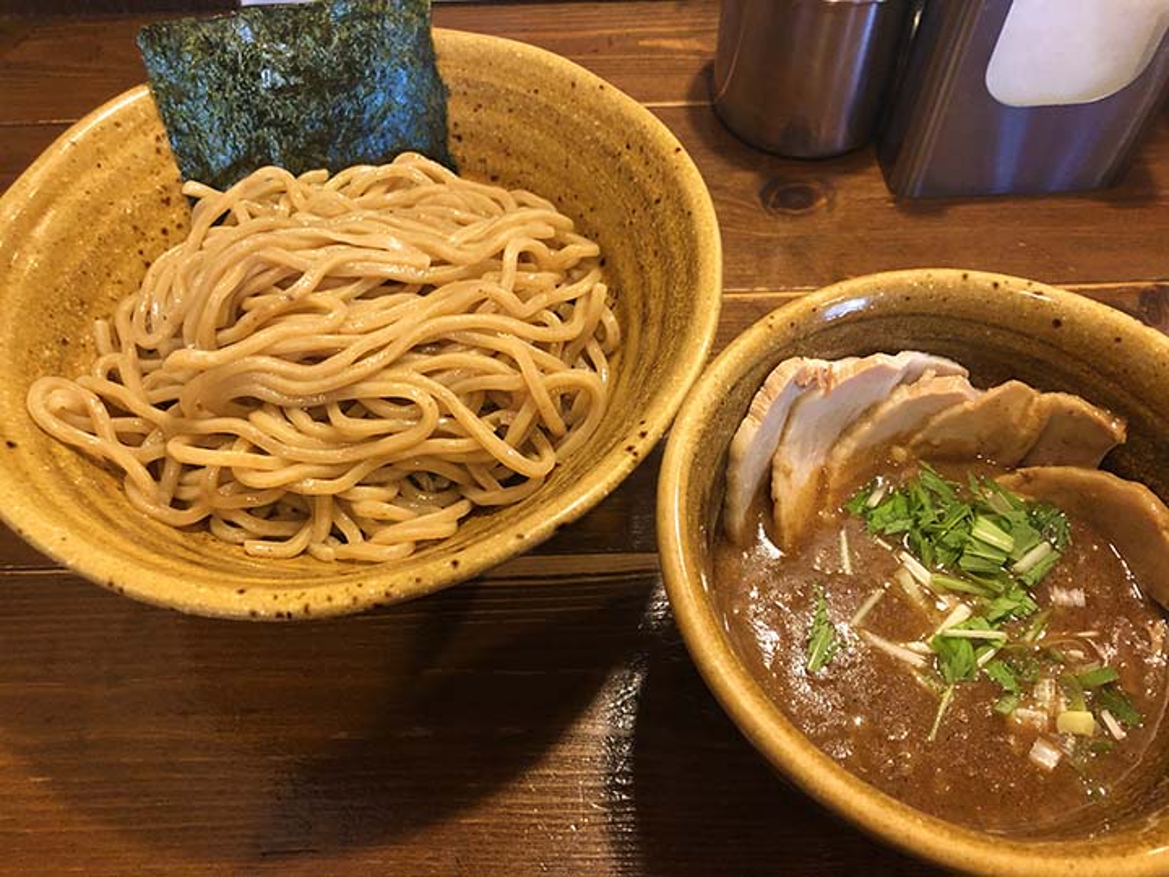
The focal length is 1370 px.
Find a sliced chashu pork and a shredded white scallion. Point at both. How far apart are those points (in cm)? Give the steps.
Sliced chashu pork: pixel (830, 424), depth ≈ 37.5 cm
Shredded white scallion: pixel (893, 650), depth ≈ 35.1 cm
Difference across the image ≈ 5.9 cm
Depth difference = 37.5 − 35.1 = 2.4 cm
Distance = √(difference across the image² + depth difference²) = √(5.9² + 2.4²) = 6.4 cm
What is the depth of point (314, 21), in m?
0.448
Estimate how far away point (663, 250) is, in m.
0.416
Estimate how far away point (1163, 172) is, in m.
0.553
